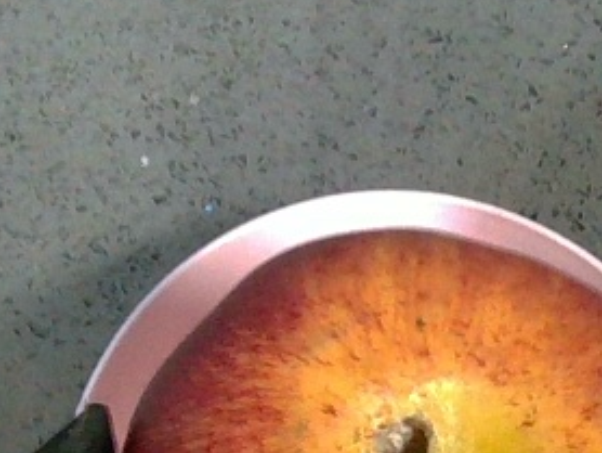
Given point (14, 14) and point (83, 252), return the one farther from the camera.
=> point (14, 14)
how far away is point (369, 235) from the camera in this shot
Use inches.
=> 4 inches
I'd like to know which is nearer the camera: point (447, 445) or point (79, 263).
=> point (447, 445)
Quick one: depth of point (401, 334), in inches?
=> 4 inches
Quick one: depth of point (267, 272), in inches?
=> 4 inches
